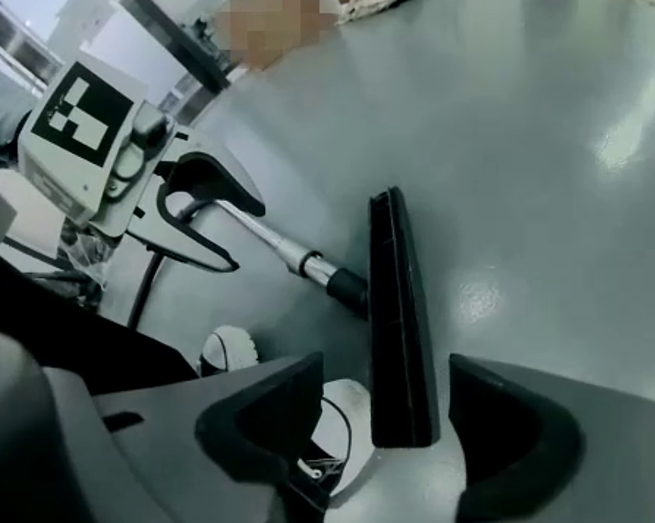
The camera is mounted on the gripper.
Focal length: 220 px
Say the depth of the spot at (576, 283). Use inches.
5.6
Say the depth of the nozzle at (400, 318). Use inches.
6.6
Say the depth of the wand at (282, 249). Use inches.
14.2
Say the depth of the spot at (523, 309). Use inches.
6.8
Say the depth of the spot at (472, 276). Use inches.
8.5
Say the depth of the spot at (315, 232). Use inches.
14.9
